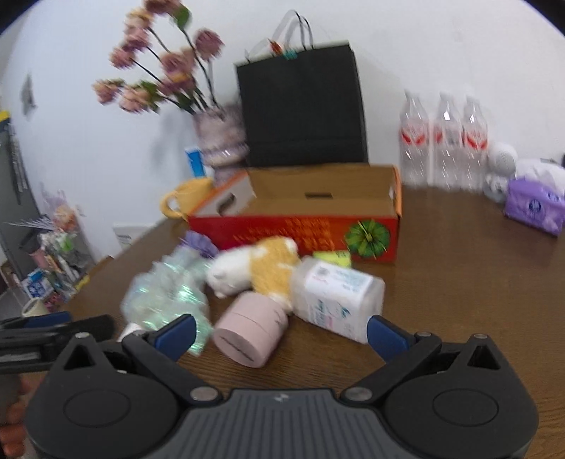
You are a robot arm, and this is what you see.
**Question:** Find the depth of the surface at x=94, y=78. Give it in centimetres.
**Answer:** 69.5 cm

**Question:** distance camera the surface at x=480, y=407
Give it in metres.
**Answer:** 0.040 m

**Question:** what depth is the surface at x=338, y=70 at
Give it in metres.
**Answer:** 0.388 m

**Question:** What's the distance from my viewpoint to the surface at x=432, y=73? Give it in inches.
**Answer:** 15.7 in

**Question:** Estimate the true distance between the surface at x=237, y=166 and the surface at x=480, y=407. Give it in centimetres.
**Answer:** 65.4 cm

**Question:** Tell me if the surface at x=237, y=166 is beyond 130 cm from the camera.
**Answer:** no

